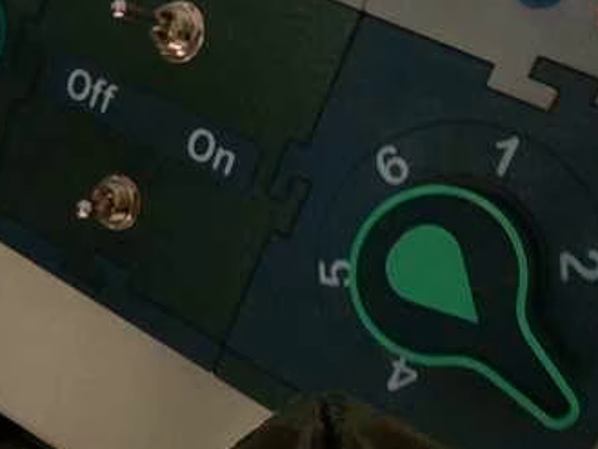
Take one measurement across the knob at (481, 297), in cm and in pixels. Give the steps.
Physical span ≈ 3.6 cm
Edges: (449, 366), (516, 223)
Apparent span = √((516 - 449)² + (366 - 223)²) = 158 px
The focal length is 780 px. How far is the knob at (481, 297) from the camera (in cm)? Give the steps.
Depth = focal length × physical span / apparent span = 780 × 3.6 / 158 = 17.8 cm
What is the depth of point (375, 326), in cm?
18.5
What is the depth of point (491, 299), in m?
0.174
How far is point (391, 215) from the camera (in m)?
0.181
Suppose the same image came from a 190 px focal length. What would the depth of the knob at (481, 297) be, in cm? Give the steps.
Depth = focal length × physical span / apparent span = 190 × 3.6 / 158 = 4.3 cm
